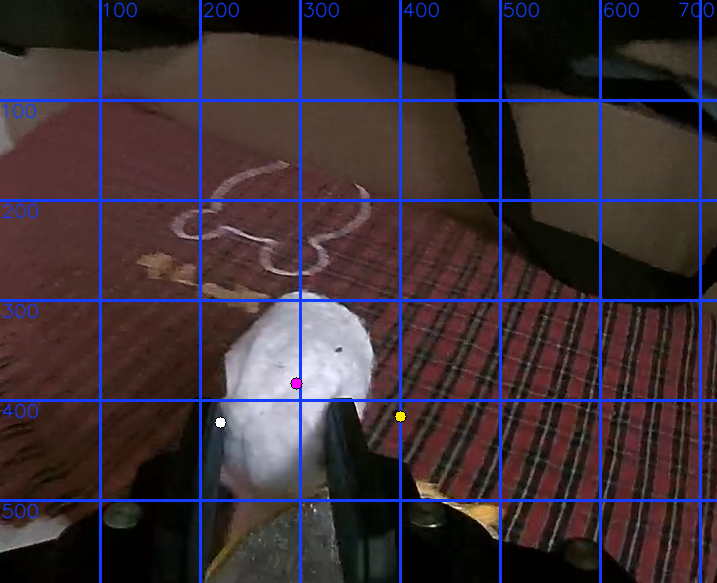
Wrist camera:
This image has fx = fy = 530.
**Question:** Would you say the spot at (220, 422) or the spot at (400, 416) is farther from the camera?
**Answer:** spot at (400, 416)

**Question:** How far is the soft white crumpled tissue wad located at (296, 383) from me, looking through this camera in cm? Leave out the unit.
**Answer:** 11.8

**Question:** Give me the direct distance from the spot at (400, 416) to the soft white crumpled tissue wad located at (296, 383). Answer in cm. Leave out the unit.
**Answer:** 10.6

